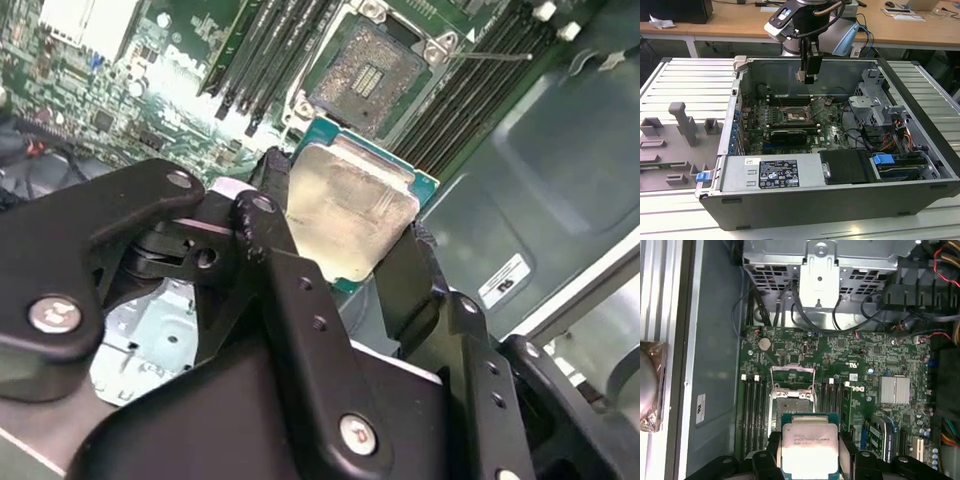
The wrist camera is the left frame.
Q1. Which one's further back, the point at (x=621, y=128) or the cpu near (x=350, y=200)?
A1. the point at (x=621, y=128)

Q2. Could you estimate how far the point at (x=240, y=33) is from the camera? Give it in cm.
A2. 25.6cm

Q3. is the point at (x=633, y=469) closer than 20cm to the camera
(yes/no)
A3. yes

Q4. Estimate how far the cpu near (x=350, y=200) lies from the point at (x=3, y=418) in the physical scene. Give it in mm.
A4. 106mm

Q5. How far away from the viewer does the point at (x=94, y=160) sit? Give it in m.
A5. 0.324m

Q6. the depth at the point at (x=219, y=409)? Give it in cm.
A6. 6.3cm

